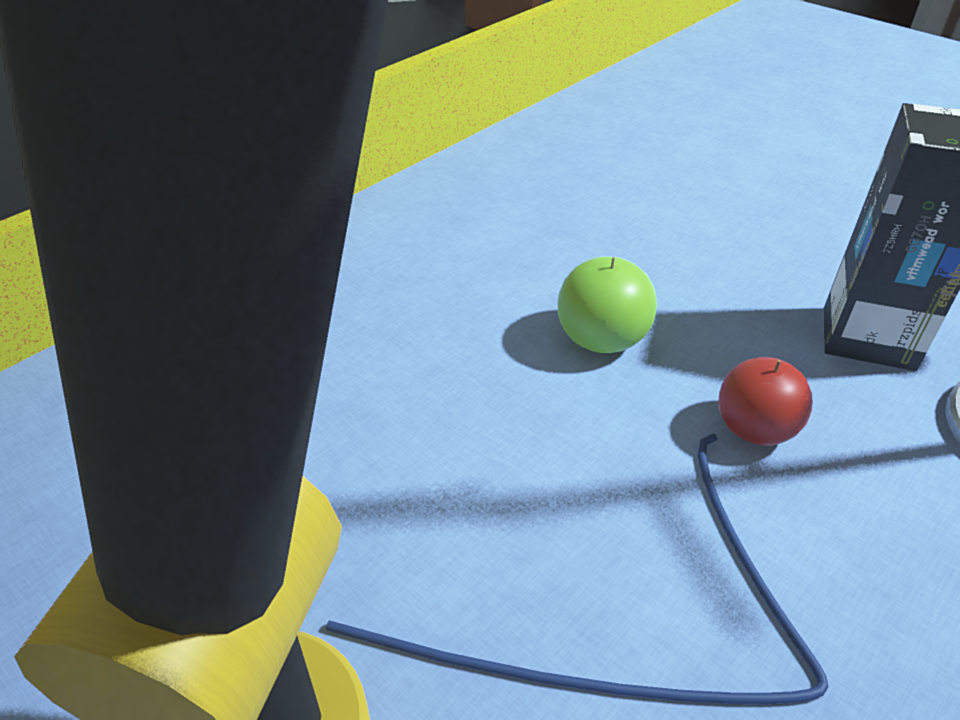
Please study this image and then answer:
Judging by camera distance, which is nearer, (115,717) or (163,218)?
(163,218)

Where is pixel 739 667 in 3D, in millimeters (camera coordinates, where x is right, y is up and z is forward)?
(152, -180, 462)

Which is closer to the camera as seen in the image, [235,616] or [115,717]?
[235,616]

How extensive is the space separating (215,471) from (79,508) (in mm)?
408

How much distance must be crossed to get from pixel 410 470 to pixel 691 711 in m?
0.240

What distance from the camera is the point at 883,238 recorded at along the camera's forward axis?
579 millimetres

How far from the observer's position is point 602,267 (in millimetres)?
624

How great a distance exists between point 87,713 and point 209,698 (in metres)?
0.072

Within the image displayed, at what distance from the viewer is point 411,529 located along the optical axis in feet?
1.743

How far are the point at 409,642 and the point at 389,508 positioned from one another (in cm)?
10.3

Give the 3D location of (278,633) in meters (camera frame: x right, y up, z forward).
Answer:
(-0.075, -0.102, 0.296)

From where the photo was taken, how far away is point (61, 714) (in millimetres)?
440

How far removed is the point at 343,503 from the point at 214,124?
1.457 ft

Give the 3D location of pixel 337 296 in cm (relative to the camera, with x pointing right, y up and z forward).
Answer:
(-12.9, 5.7, 71.5)

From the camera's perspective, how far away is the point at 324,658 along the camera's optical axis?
0.428m

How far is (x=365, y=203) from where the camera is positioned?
829mm

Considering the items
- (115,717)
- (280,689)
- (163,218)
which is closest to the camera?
(163,218)

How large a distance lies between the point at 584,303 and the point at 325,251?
0.462 metres

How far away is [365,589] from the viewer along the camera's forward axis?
49.8 centimetres

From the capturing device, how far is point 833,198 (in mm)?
841

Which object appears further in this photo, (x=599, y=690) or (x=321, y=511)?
(x=599, y=690)

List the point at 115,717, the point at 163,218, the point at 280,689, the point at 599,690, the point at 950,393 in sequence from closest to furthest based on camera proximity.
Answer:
1. the point at 163,218
2. the point at 115,717
3. the point at 280,689
4. the point at 599,690
5. the point at 950,393

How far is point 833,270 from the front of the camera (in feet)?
2.450
